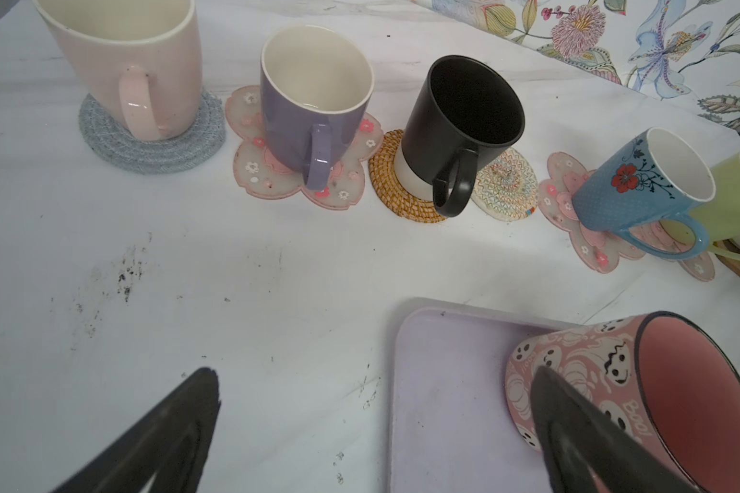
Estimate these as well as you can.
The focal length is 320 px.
distance gripper fingertips→the rattan coaster near <388, 187>?
A: 23.9 centimetres
B: 50.6 centimetres
C: 11.2 centimetres
D: 107.3 centimetres
-> A
From the jaws, how far left or right is the grey knitted coaster near <108, 148>?
A: right by 20.7 centimetres
B: left by 20.7 centimetres
-> B
Determine if the end effector, advanced 13 centimetres along its pointing direction, would still be short of the grey knitted coaster near <108, 148>.
A: Yes
B: No
-> A
